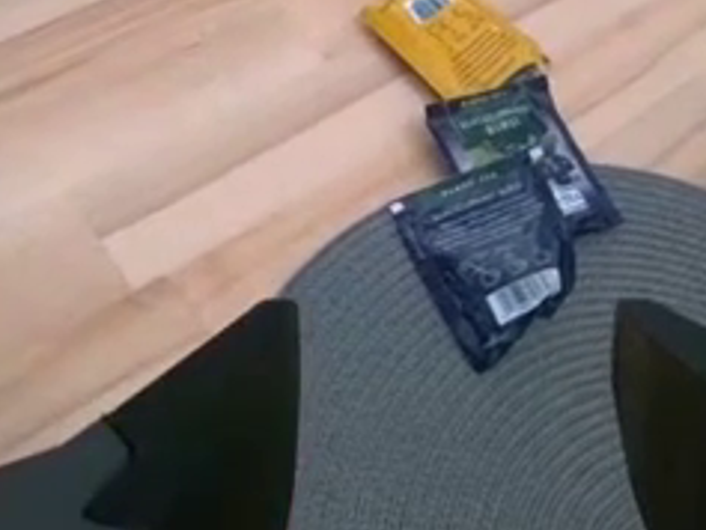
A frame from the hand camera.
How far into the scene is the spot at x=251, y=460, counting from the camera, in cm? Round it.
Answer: 8
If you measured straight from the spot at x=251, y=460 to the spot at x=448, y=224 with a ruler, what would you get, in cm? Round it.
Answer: 30
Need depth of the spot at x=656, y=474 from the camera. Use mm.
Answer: 95
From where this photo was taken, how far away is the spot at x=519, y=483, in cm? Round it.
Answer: 35
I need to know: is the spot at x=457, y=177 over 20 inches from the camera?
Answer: No.
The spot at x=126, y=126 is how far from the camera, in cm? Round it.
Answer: 37
